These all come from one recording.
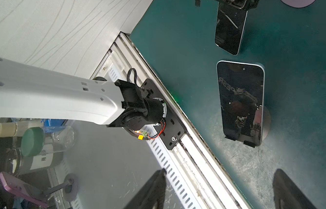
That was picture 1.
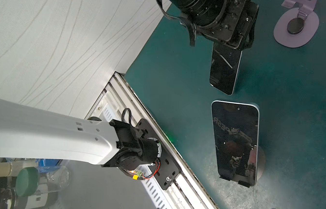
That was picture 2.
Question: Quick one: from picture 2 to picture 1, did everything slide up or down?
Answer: up

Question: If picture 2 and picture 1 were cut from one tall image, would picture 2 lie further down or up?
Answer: up

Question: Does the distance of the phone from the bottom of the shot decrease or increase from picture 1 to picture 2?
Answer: decrease

